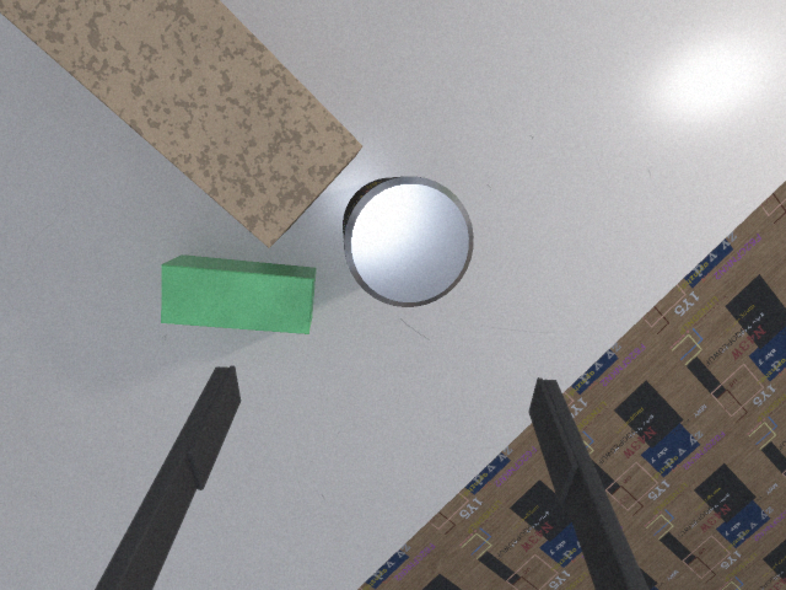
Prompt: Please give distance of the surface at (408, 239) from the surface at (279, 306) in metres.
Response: 0.119 m

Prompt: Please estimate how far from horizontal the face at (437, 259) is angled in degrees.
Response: 0 deg

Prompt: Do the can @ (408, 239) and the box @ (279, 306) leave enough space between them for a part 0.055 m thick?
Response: no

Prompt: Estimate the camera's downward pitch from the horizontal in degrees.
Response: 74 deg

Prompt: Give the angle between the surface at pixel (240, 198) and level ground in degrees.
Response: 0 deg

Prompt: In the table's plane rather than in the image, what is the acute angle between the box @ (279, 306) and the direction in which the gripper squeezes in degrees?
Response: 5 deg

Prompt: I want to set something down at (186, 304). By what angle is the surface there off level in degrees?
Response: 0 deg

